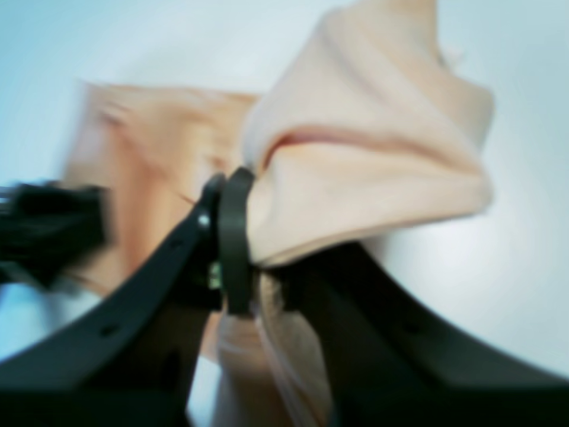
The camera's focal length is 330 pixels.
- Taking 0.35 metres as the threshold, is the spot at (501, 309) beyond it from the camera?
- no
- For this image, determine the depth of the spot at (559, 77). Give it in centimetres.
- about 18.0 centimetres
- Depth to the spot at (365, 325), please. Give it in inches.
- about 2.5 inches
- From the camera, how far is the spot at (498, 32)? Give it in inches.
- about 7.6 inches
